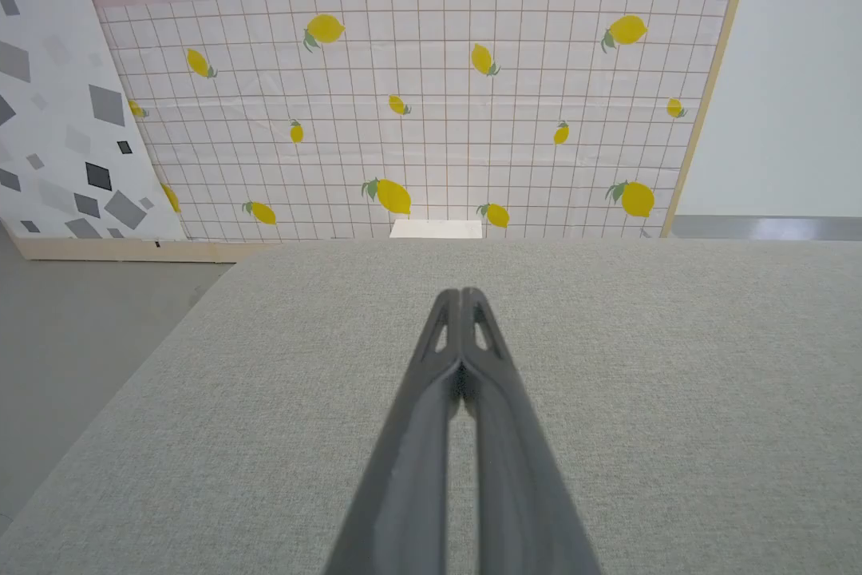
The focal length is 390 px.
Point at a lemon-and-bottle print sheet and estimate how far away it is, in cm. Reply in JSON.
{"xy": [342, 114], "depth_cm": 85.1}
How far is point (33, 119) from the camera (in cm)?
86.9
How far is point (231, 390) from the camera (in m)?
0.284
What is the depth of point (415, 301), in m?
0.354
